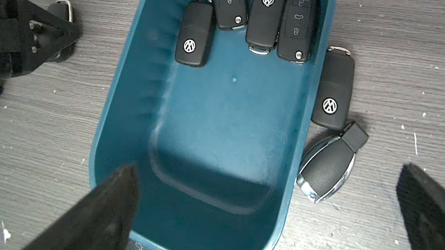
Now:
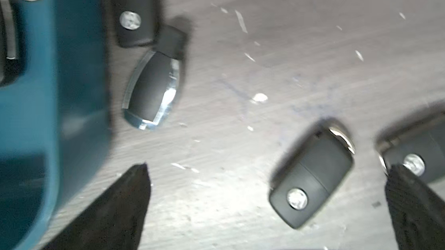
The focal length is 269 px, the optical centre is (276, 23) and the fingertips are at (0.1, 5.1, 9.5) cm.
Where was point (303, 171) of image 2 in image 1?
out of view
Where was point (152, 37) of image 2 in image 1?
[341, 126]
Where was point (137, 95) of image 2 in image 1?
[311, 165]
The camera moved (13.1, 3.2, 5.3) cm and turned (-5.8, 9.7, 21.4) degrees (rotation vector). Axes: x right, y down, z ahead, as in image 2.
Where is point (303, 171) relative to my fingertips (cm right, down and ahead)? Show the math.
Match in image 1: out of view, so can't triangulate
Depth by eye ~ 18.6 cm
Right of the camera ~ 1.9 cm
Down from the camera ~ 9.5 cm
Offset = (right, down, depth) - fingertips = (1.9, 9.5, 18.6) - (0.1, 5.1, 9.5) = (1.8, 4.4, 9.1) cm
Between the fingers? no
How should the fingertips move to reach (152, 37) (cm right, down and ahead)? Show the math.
Match in image 1: (341, 126)
Lens distortion: small
Corrected for the turn = (341, 126) rotated by (5.8, -9.7, -21.4) degrees = (320, 73)
Disparity in x = 320 - 152 = 168 px
Pixels from centre = 320 - 276 = 44 px
Depth = (focal length * move right - pixels from centre * move ahead) / disparity = (269 * 13.1 - 44 * 5.3) / 168 = (3523.9 - 233.2) / 168 = 3290.7 / 168 = 19.6 cm
Right of the camera = (x - centre x) * depth / focal length = (152 - 276) * 19.6 / 269 = -9.0 cm
Down from the camera = (y - centre y) * depth / focal length = (37 - 23) * 19.6 / 269 = 1.0 cm
Offset = (right, down, depth) - fingertips = (-9.0, 1.0, 19.6) - (0.1, 5.1, 9.5) = (-9.1, -4.1, 10.1) cm
Between the fingers? no
